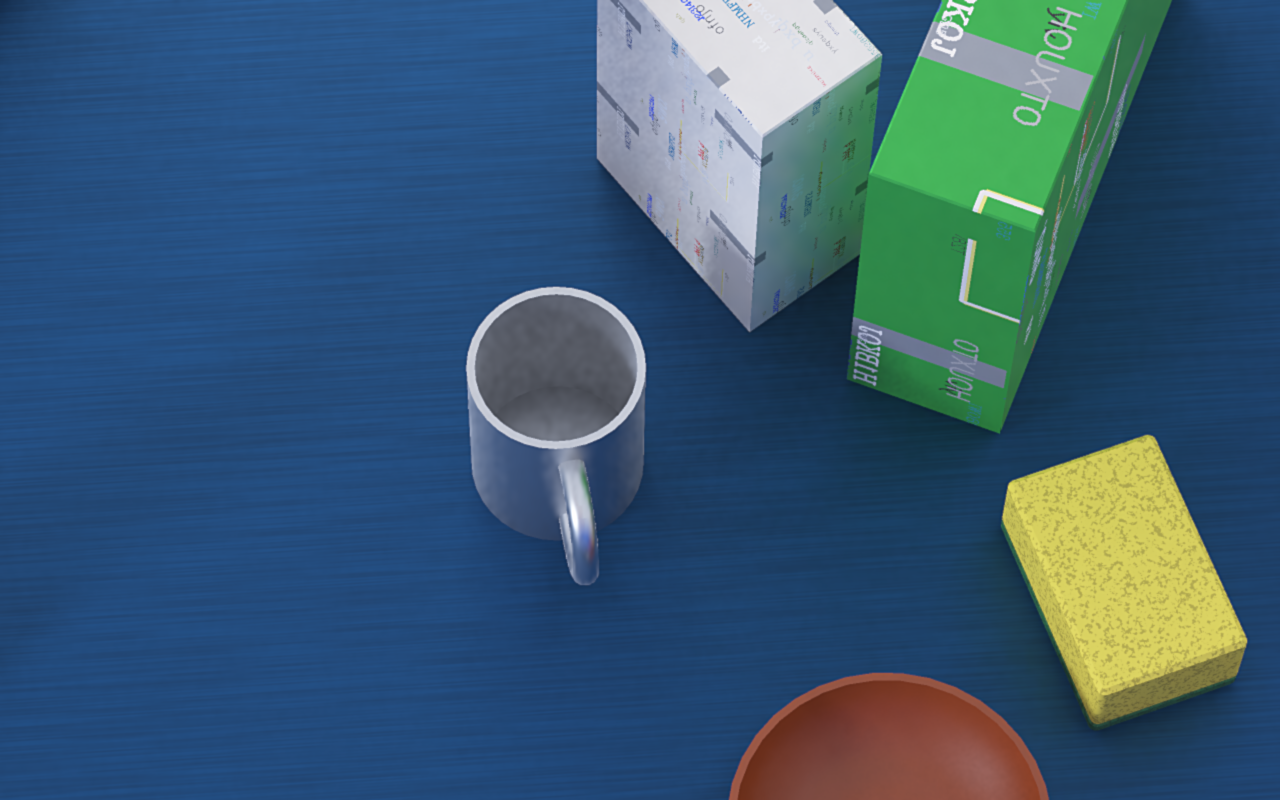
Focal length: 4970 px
From where this photo was taken, how far away is the mug near [557, 418]? Roughly is fine. Use a full sentence.
Relative to the camera, the mug near [557, 418] sits at a depth of 6 feet.
From where this photo was taken, how far away is the sponge near [1122, 582]? Roughly is fine. Use a full sentence.
Relative to the camera, the sponge near [1122, 582] sits at a depth of 6 feet.
From where this photo was taken, how far away is the box near [741, 136]? Roughly is fine. Use a full sentence.
Relative to the camera, the box near [741, 136] sits at a depth of 6 feet.
From where this photo was taken, how far away is pixel [1025, 317]? Roughly is fine. Use a full sentence.
Relative to the camera, pixel [1025, 317] sits at a depth of 6 feet.
From where this photo was taken, how far away is pixel [655, 108]? Roughly is fine. Use a full sentence.
Relative to the camera, pixel [655, 108] sits at a depth of 6 feet.
From where this photo was taken, how far away is pixel [231, 707]? Roughly is fine. Use a full sentence.
Relative to the camera, pixel [231, 707] sits at a depth of 6 feet.
